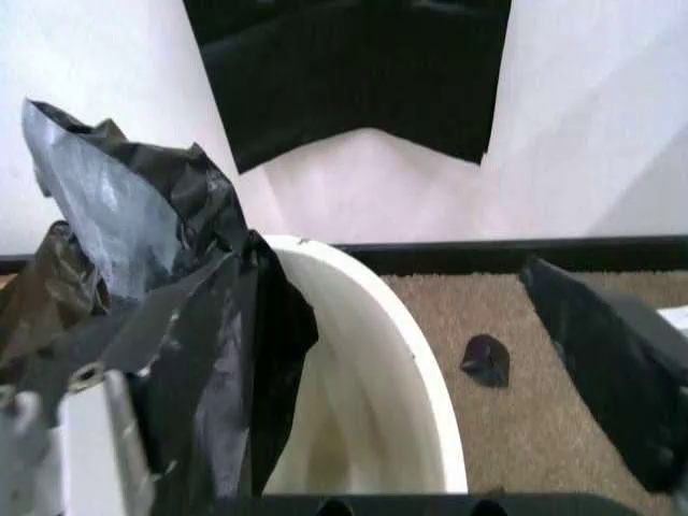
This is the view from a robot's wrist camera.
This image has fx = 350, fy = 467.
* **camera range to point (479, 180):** 46.3 centimeters.
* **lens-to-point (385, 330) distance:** 23.6 centimeters.
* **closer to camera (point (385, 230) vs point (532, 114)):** Point (532, 114).
